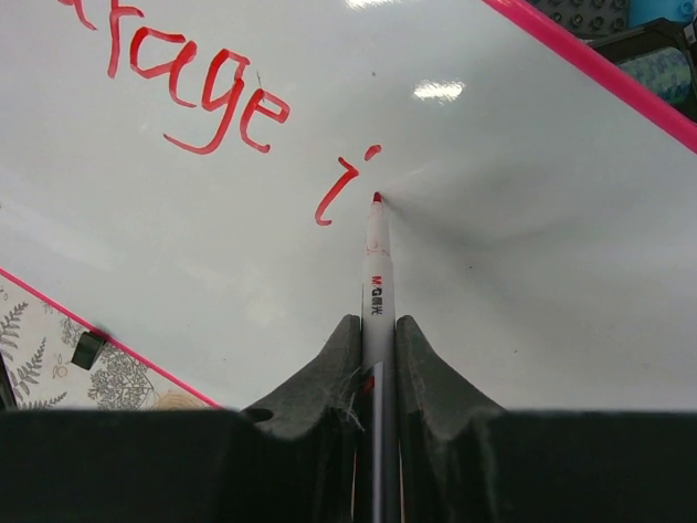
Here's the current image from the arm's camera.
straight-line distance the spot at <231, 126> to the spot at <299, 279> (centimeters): 8
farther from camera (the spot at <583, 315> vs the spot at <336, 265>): spot at <336, 265>
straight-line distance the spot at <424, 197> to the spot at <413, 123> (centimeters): 3
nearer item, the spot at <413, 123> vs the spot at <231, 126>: spot at <413, 123>
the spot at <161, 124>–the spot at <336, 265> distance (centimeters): 9
